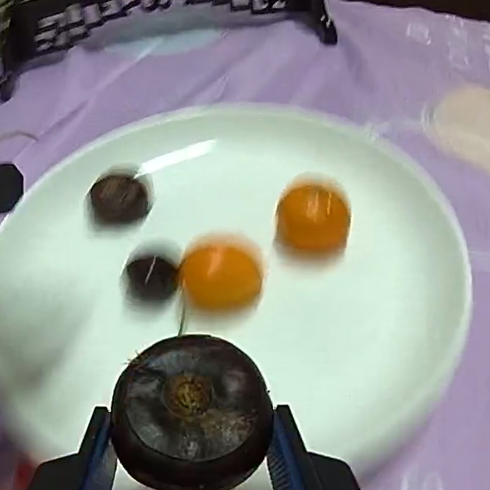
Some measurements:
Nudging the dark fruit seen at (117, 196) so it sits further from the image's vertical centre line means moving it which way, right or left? Left.
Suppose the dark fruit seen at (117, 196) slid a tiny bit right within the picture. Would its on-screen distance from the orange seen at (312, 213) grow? No.
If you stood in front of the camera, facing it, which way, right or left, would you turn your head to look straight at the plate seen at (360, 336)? Left.
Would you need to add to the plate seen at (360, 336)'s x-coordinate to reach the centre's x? No.
